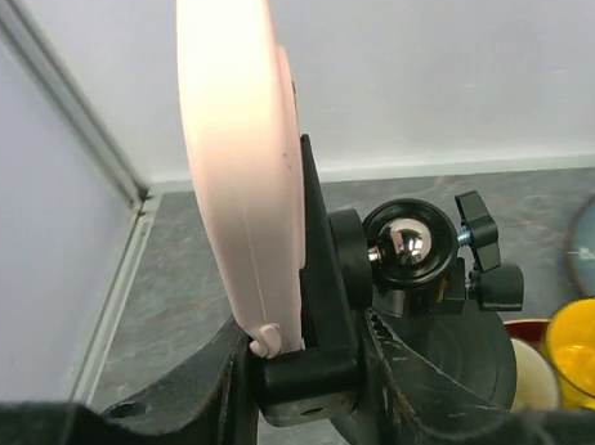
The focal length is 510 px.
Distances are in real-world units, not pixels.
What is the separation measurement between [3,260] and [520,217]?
1.833 feet

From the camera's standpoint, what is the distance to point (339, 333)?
11.6 centimetres

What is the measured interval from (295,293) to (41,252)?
0.562 meters

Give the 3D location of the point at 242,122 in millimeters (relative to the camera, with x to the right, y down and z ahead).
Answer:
(-8, -15, 79)

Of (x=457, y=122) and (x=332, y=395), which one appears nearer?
(x=332, y=395)

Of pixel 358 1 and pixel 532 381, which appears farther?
pixel 358 1

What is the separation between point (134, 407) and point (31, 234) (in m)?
0.566

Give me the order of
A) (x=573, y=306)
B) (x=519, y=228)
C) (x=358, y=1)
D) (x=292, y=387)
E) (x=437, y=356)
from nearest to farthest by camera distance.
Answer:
1. (x=292, y=387)
2. (x=437, y=356)
3. (x=573, y=306)
4. (x=358, y=1)
5. (x=519, y=228)

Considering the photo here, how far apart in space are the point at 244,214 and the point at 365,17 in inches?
18.97

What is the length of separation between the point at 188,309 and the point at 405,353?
1.664 ft

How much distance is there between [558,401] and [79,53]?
59.4cm

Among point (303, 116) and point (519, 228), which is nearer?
point (519, 228)

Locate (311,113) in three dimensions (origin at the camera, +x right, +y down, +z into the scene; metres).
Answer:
(0.017, -0.130, 0.615)

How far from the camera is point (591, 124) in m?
0.572

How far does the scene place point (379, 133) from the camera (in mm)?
624

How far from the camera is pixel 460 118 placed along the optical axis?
59.2cm

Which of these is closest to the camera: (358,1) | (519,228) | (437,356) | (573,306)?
(437,356)

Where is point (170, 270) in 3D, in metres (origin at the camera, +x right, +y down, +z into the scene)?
(-0.155, 0.060, 0.622)

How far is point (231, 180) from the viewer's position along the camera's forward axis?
0.081 m

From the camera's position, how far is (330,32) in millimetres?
532

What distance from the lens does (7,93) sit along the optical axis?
0.553m

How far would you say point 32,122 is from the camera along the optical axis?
1.916ft

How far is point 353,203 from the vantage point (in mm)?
622
